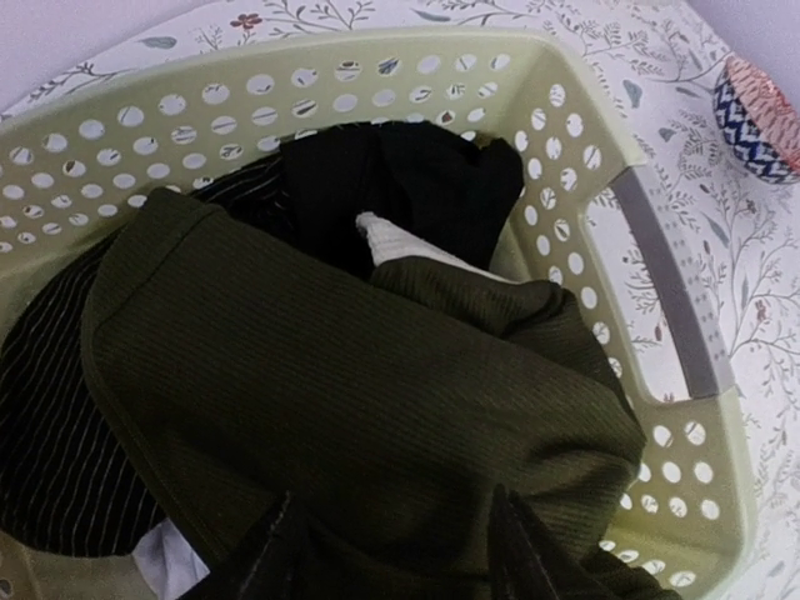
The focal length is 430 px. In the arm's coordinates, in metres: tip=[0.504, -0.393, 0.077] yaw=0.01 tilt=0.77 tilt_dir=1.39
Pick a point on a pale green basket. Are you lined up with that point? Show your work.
Pale green basket: at (179, 124)
Spot straight below the gripper: (396, 508)
Error right in the image ~ -0.073 m
Error up in the image ~ 0.114 m
Image right, in the arm's axes = (cos(yaw), sin(yaw)) = (cos(0.01), sin(0.01)) = (1.000, 0.010)
Image up, in the arm's axes = (-sin(yaw), cos(yaw)) = (-0.010, 1.000)
Move = error right * image right + error up * image up = -0.073 * (1.000, 0.010) + 0.114 * (-0.010, 1.000) = (-0.074, 0.113) m
New position = tip + move = (0.504, -0.393) + (-0.074, 0.113) = (0.430, -0.280) m
Distance to move = sqrt((-0.074)**2 + 0.113**2) = 0.135 m
Lined up (within 0.02 m)? 0.135 >= 0.02, so no
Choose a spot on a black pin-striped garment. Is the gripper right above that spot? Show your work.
Black pin-striped garment: at (76, 500)
Spot straight below the gripper: (396, 508)
Error right in the image ~ -0.104 m
Error up in the image ~ -0.012 m
Image right, in the arm's axes = (cos(yaw), sin(yaw)) = (cos(0.01), sin(0.01)) = (1.000, 0.010)
Image up, in the arm's axes = (-sin(yaw), cos(yaw)) = (-0.010, 1.000)
Move = error right * image right + error up * image up = -0.104 * (1.000, 0.010) + (-0.012) * (-0.010, 1.000) = (-0.104, -0.013) m
New position = tip + move = (0.504, -0.393) + (-0.104, -0.013) = (0.400, -0.406) m
Distance to move = sqrt((-0.104)**2 + (-0.013)**2) = 0.105 m
Lined up (within 0.02 m)? 0.105 >= 0.02, so no
